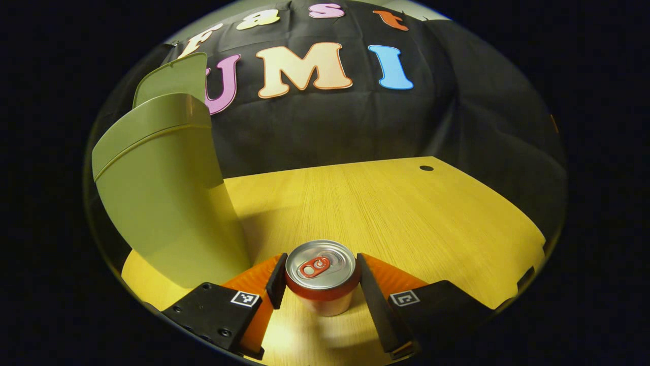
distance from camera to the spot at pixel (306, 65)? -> 17.8 inches.
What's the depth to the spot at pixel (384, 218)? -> 12.1 inches.
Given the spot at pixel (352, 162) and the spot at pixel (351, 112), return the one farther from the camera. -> The spot at pixel (352, 162).
